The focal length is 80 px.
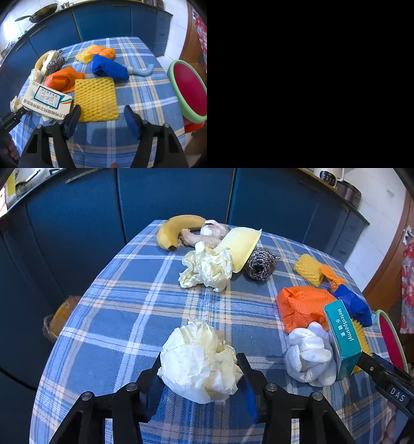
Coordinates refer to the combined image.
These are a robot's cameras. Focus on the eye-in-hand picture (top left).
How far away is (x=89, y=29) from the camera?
0.483 m

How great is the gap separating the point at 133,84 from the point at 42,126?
16.4cm

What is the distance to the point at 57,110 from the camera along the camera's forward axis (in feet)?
0.361

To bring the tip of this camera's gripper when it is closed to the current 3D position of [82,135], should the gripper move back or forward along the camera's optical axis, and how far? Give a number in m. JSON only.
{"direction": "back", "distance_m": 0.023}

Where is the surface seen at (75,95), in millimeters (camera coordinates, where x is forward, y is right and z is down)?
(134, -48, 17)

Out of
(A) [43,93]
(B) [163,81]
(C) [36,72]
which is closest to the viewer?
(A) [43,93]

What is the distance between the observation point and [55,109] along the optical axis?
108 millimetres

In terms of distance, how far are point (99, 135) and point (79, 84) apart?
0.315ft

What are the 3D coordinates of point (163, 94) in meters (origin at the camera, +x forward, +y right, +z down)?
(0.123, 0.119, 0.017)

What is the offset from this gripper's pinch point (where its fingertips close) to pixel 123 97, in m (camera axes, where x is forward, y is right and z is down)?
(0.007, 0.036, -0.014)

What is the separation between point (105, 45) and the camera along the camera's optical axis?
27.0 centimetres

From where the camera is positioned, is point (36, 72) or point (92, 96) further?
point (36, 72)

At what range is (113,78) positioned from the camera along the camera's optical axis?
0.166 meters

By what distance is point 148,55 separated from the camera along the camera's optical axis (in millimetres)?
199

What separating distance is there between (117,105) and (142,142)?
3.34 inches

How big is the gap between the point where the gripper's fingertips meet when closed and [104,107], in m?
0.011

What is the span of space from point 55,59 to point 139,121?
0.267 metres

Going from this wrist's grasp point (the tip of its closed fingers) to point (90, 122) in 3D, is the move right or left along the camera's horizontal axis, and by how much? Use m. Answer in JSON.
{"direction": "left", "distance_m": 0.021}

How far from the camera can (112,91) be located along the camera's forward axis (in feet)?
0.434

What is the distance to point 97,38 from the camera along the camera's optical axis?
0.562m

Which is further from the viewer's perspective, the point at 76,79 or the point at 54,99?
the point at 76,79

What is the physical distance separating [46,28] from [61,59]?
424 millimetres

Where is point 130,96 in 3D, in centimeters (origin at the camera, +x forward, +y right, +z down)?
(13.6, 5.0, 1.9)

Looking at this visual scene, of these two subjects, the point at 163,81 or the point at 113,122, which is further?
the point at 163,81

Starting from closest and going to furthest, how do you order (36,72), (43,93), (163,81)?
(43,93) → (163,81) → (36,72)

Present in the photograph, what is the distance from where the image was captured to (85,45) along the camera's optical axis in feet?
0.994

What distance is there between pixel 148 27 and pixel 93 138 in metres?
0.983
